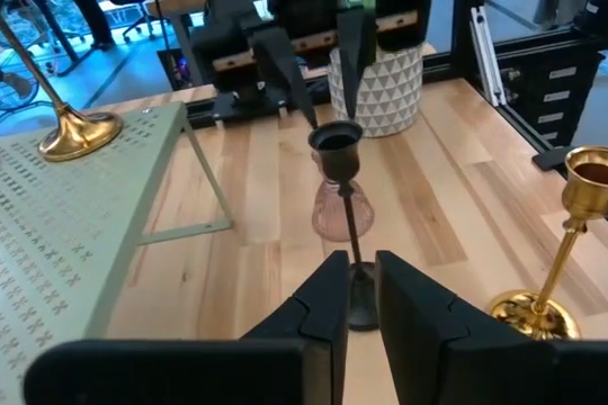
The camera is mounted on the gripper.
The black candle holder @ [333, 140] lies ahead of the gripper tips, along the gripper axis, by 13 centimetres.
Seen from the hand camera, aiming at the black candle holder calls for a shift up.
